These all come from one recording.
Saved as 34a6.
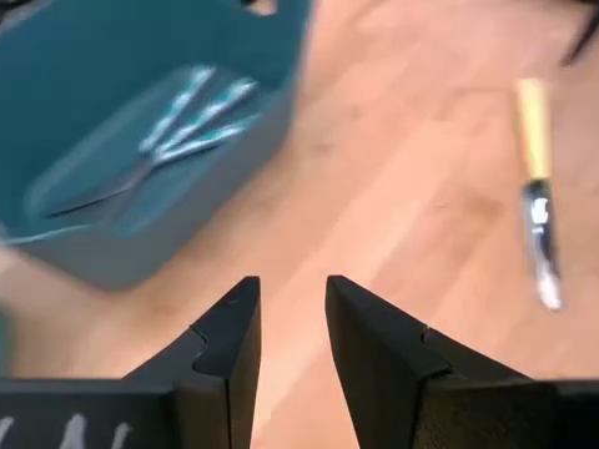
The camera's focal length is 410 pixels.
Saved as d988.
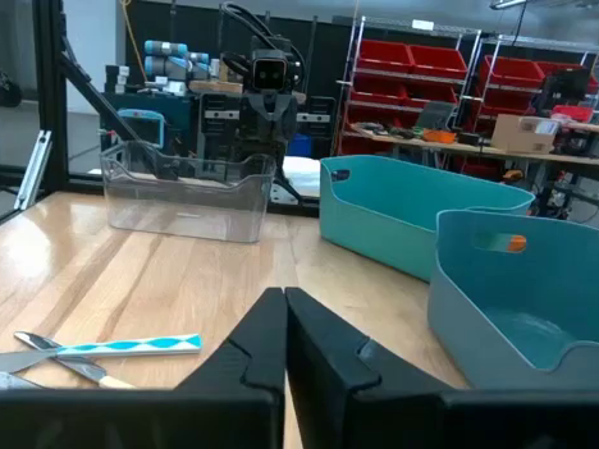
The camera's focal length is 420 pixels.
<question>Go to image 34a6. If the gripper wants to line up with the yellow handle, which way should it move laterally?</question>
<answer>Right</answer>
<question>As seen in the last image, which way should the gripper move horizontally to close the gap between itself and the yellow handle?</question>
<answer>Left</answer>
